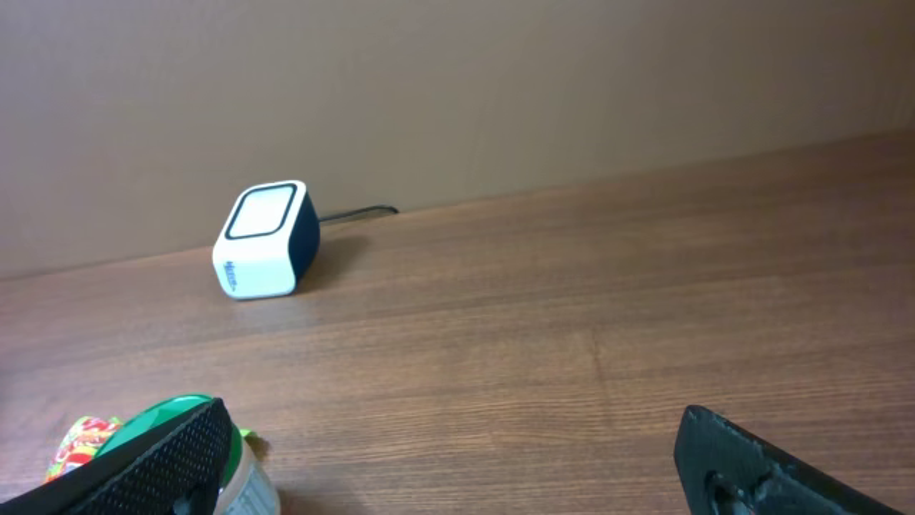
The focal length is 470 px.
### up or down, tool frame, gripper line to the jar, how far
That's 12.7 cm down, gripper frame.

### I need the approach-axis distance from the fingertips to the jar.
8.7 cm from the fingertips.

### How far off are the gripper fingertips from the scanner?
Close to 43.7 cm.

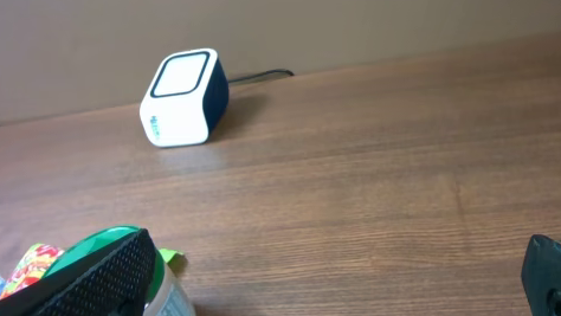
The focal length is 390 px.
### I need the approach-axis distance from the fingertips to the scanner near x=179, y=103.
36.8 cm from the fingertips.

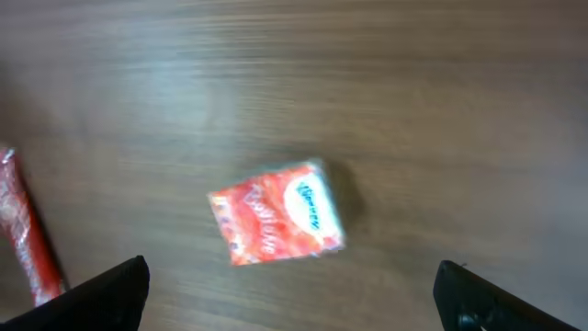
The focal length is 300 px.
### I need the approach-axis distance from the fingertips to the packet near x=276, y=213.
7.6 cm from the fingertips.

